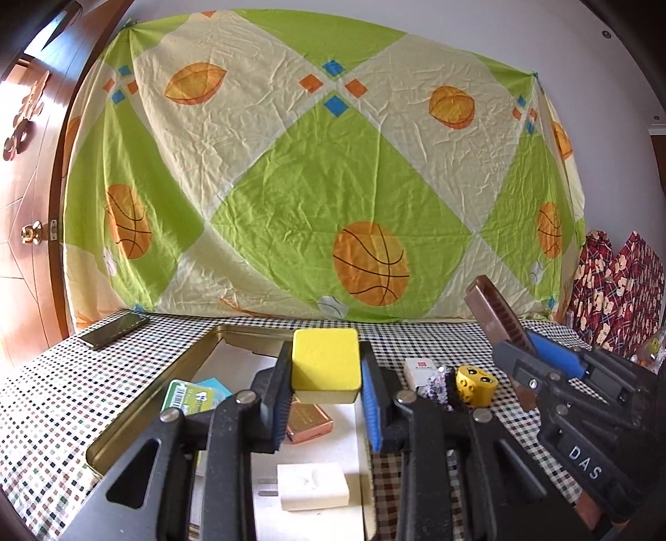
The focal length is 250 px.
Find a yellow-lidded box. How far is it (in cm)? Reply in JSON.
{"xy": [326, 364], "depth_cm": 10.2}
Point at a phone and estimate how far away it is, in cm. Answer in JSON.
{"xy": [114, 330], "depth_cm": 34.7}
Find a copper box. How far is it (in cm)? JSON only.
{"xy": [310, 422], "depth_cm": 20.8}
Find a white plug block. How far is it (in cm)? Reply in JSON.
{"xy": [312, 485], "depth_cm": 13.3}
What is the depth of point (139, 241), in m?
0.415
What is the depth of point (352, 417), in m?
0.237
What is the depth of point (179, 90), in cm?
34.3
